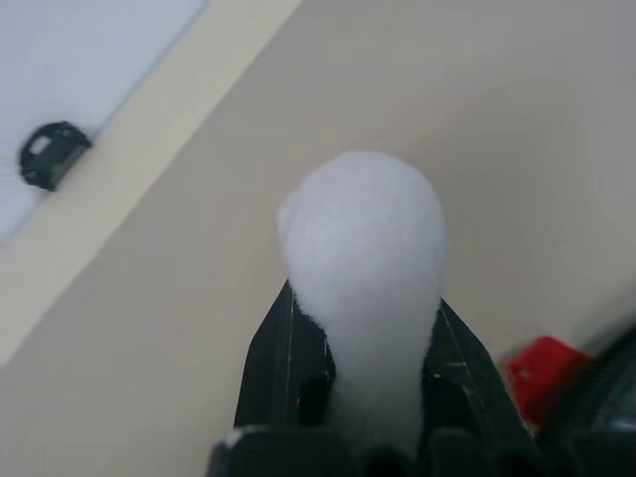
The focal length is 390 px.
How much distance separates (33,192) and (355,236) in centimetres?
38.7

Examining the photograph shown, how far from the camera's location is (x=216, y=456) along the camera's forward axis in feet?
0.16

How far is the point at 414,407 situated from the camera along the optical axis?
2.52 inches

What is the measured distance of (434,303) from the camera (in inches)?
2.64

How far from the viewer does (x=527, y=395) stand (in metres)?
0.13

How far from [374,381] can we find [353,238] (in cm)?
2.3

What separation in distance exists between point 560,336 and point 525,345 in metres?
0.01

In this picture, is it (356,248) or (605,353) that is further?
(605,353)

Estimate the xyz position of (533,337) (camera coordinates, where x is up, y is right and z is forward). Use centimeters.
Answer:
(-3.5, 7.6, 13.8)

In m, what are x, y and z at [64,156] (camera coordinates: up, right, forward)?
(0.071, -0.219, 0.335)

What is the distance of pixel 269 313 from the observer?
0.222 ft

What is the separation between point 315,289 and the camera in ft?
0.21

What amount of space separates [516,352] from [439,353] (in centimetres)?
9.3

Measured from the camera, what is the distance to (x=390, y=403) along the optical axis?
6.3 cm

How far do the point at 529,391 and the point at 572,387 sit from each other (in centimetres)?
1.3

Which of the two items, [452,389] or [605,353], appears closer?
[452,389]

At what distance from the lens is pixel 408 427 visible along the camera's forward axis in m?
0.06

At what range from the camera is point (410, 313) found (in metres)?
0.06

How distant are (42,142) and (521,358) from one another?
0.38 meters

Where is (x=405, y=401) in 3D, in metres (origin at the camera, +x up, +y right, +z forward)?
(-0.027, 0.014, 0.064)
